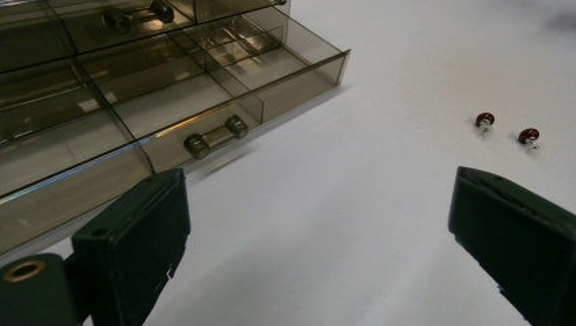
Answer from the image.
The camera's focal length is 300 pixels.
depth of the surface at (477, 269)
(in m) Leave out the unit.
0.142
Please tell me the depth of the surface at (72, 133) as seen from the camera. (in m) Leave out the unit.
0.167
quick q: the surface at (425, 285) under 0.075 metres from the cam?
no
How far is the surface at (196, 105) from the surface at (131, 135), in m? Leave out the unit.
0.046
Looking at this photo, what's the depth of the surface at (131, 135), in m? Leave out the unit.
0.168
